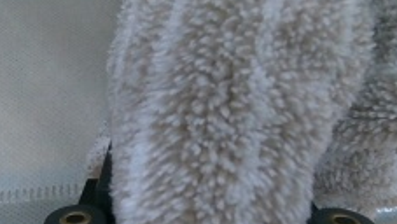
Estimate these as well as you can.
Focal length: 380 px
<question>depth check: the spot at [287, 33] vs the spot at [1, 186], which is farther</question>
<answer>The spot at [1, 186].</answer>
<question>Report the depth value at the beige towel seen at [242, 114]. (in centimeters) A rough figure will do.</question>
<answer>7 centimetres.</answer>
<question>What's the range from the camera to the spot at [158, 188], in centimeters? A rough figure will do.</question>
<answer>7 centimetres.</answer>
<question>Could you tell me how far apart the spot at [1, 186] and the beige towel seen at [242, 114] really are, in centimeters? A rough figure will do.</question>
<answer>8 centimetres.</answer>
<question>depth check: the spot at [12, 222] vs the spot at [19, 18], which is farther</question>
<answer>The spot at [19, 18].</answer>
